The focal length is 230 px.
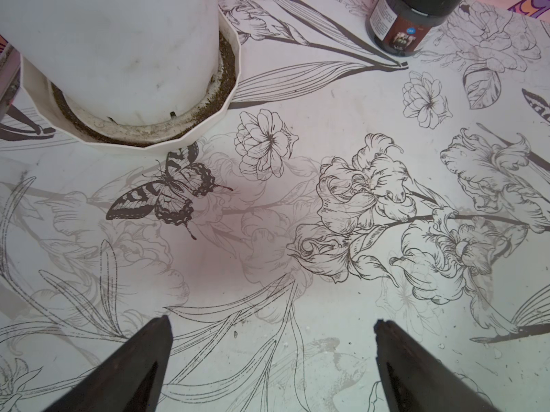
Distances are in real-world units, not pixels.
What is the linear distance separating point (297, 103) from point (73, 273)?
217 millimetres

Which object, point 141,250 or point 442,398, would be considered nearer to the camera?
point 442,398

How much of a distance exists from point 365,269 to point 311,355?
73mm

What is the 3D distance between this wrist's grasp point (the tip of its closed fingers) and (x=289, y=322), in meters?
0.08

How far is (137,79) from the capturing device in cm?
14.3

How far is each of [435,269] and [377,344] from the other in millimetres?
132

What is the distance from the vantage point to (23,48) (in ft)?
0.40

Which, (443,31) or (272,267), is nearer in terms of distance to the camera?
(272,267)

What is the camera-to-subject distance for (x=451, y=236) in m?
0.20

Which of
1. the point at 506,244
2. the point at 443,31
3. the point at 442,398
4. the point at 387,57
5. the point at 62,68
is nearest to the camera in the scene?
the point at 442,398

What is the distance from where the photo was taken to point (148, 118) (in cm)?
17.9

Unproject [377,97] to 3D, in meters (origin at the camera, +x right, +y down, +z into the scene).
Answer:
(0.104, -0.104, 0.233)

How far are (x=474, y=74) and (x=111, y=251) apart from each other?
0.40m

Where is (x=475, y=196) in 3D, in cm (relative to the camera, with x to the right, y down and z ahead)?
(19.1, -0.8, 21.9)

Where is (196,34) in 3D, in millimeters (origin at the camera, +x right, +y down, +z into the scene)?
(-50, -102, 145)

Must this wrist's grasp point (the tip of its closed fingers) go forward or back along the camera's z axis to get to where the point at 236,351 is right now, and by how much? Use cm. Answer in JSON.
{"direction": "forward", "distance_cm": 6.5}

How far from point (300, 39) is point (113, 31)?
18.4cm

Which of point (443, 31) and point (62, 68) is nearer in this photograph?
point (62, 68)

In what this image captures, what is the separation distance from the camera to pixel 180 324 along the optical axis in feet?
0.53

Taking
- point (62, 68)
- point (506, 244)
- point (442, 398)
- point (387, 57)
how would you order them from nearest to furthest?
point (442, 398) < point (62, 68) < point (506, 244) < point (387, 57)

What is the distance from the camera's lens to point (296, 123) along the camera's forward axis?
0.21 meters

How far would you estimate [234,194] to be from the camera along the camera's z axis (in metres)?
0.19

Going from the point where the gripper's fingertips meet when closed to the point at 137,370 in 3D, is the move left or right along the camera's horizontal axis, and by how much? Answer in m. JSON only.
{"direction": "left", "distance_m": 0.042}

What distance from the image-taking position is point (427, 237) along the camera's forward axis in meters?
0.20

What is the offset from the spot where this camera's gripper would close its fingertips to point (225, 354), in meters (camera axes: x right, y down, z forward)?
(-0.034, 0.046, 0.064)

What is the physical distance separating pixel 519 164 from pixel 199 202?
0.32 meters

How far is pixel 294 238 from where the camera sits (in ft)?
0.61
